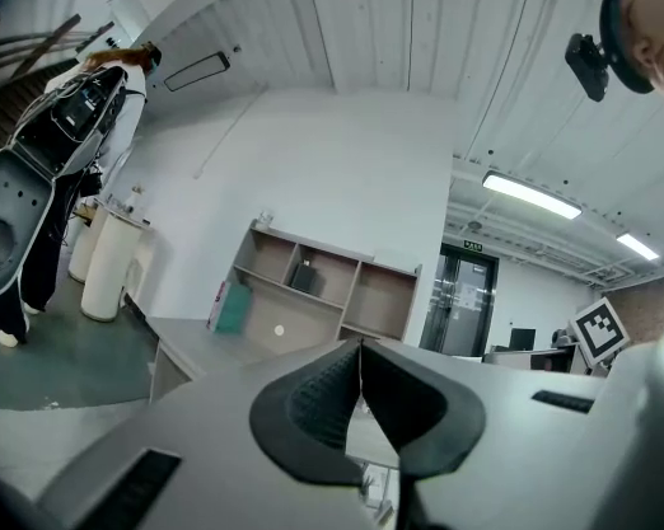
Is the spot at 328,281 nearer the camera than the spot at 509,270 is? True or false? true
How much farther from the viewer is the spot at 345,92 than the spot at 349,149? 0.6 feet
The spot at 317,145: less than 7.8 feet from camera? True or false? true
